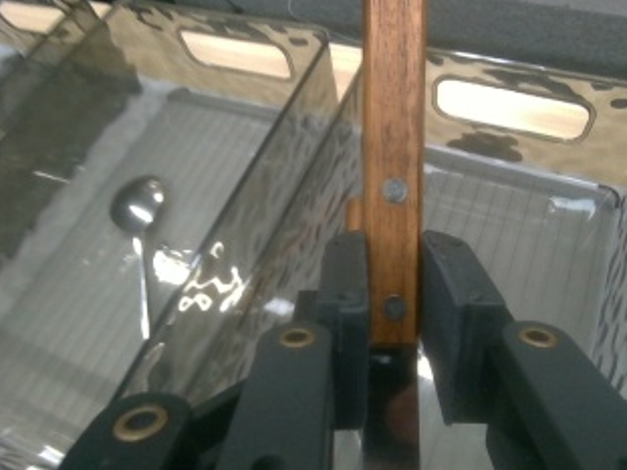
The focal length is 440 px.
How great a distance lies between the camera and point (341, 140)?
0.23m

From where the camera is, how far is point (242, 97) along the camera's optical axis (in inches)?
13.22

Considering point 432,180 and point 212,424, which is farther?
point 432,180

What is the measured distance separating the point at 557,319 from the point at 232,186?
215 millimetres

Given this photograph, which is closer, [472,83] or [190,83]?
[472,83]

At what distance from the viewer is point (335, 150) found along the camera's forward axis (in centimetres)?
22.3

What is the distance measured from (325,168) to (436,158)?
0.10m

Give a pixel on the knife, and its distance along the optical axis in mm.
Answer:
(392, 146), 87 mm

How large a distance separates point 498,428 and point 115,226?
0.29 metres

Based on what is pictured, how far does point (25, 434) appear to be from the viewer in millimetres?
250

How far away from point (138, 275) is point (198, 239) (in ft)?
0.14

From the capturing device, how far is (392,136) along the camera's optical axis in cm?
8.6

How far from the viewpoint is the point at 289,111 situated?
226 millimetres

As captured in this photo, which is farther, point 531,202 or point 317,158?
point 531,202

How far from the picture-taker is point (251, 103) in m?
0.34

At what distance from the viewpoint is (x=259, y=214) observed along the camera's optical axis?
0.23 metres

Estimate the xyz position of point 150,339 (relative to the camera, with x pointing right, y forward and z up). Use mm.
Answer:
(-63, 177, -41)

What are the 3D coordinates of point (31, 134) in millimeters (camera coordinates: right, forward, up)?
(-170, 282, 61)
